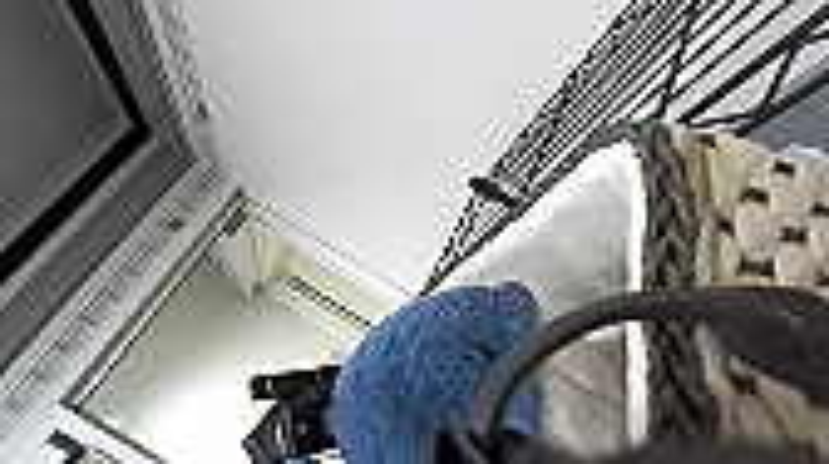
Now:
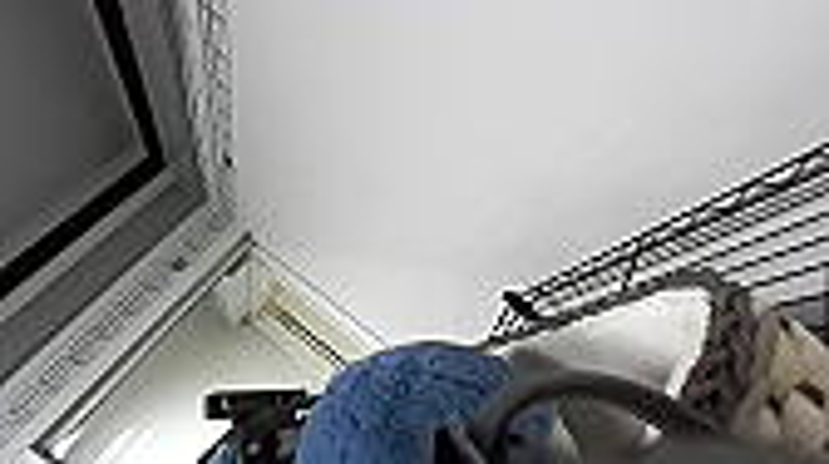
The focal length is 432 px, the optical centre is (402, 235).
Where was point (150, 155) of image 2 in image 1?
[135, 125]
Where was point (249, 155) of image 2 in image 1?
[222, 98]
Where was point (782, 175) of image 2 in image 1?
out of view
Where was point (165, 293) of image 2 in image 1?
[165, 253]
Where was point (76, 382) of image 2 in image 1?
[94, 340]
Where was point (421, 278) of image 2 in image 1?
[401, 194]
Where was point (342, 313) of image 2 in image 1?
[345, 258]
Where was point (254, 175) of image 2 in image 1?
[229, 119]
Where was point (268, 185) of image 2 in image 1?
[244, 127]
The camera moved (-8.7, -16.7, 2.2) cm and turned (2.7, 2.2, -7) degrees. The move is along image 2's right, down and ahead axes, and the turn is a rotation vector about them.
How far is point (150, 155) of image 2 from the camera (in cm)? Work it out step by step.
Match in image 1: (135, 125)
Lens distortion: small
With the camera's turn undone = (135, 125) rotated by (-2.7, -2.2, 7) degrees = (130, 111)
Disparity in y = 111 - 155 = -44 px
Pixels from centre = 111 - 235 = -124 px
Depth = (focal length * move down - pixels from centre * move ahead) / disparity = (432 * (-16.7) - (-124) * 2.2) / (-44) = (-7214.4 - (-272.8)) / (-44) = -6941.6 / (-44) = 157.8 cm
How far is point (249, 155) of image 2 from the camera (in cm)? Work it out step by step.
Match in image 1: (222, 98)
Lens distortion: small
With the camera's turn undone = (222, 98) rotated by (-2.7, -2.2, 7) degrees = (222, 96)
Disparity in y = 96 - 155 = -59 px
Pixels from centre = 96 - 235 = -139 px
Depth = (focal length * move down - pixels from centre * move ahead) / disparity = (432 * (-16.7) - (-139) * 2.2) / (-59) = (-7214.4 - (-305.8)) / (-59) = -6908.6 / (-59) = 117.1 cm
